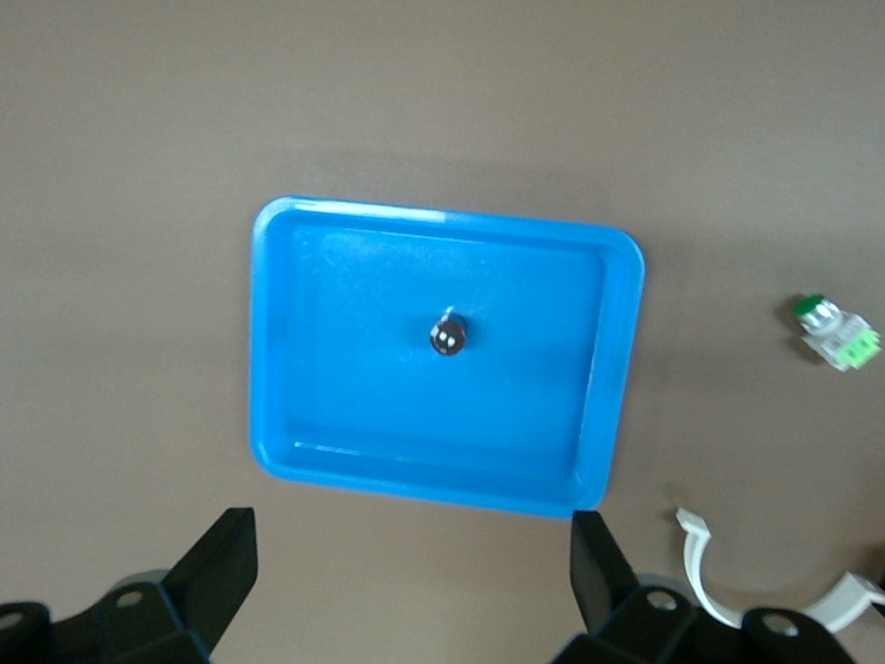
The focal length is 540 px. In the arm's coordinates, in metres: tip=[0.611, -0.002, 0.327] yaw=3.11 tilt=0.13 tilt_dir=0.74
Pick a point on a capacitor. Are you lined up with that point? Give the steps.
Capacitor: pixel (447, 335)
Going straight down, the gripper lands at: (470, 340)
Gap right in the image ≈ -0.016 m
Gap up in the image ≈ 0.012 m
Image right, in the arm's axes = (cos(yaw), sin(yaw)) = (cos(3.11), sin(3.11)) = (-1.000, 0.032)
Image up, in the arm's axes = (-sin(yaw), cos(yaw)) = (-0.032, -1.000)
Move = gap right × image right + gap up × image up = -0.016 × (-1.000, 0.032) + 0.012 × (-0.032, -1.000) = (0.016, -0.013) m
Goal = tip + move = (0.611, -0.002) + (0.016, -0.013) = (0.627, -0.015) m
Length of the move = √(0.016² + (-0.013)²) = 0.021 m
Lined up (within 0.02 m)? 0.021 ≥ 0.02, so no
